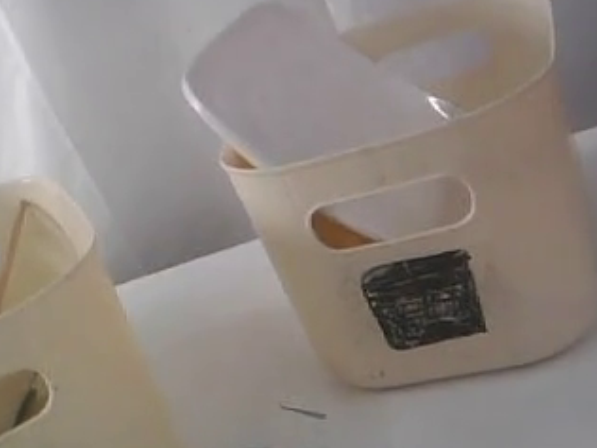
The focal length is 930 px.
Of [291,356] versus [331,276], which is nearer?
[331,276]

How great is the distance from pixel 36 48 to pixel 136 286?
0.706 feet

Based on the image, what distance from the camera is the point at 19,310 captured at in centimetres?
40.3

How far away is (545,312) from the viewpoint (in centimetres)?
45.5

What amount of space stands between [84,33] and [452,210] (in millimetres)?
436

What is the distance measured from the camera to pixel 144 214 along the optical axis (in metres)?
0.84

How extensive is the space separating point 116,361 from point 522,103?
0.22 meters

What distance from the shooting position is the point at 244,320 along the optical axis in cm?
64.0

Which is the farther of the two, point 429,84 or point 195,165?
point 195,165

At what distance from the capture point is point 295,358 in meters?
0.57

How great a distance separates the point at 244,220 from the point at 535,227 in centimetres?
43.7

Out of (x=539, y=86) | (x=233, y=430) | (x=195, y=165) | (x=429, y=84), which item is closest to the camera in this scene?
(x=539, y=86)

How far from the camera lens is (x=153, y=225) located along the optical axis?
33.24 inches

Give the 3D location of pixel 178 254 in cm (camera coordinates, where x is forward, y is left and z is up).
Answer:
(85.5, 11.1, -2.8)

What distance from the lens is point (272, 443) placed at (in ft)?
1.62

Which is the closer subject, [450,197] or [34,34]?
[450,197]

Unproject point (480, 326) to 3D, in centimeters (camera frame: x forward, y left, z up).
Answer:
(45.9, -9.0, -5.0)

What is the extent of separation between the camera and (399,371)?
490 mm

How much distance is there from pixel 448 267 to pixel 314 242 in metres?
0.07

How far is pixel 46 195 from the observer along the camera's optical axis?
1.900 feet

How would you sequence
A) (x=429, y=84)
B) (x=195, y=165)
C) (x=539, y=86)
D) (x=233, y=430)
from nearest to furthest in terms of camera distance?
(x=539, y=86) < (x=233, y=430) < (x=429, y=84) < (x=195, y=165)

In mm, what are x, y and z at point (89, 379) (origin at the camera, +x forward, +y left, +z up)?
(435, 99, -73)

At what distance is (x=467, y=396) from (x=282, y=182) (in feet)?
0.48
